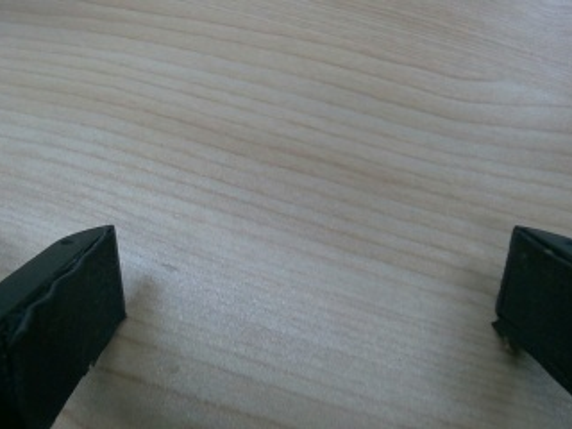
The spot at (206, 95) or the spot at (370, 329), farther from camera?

spot at (206, 95)

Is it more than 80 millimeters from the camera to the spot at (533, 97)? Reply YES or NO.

YES

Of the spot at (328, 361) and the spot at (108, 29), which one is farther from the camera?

spot at (108, 29)

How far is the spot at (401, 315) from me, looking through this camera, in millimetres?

96

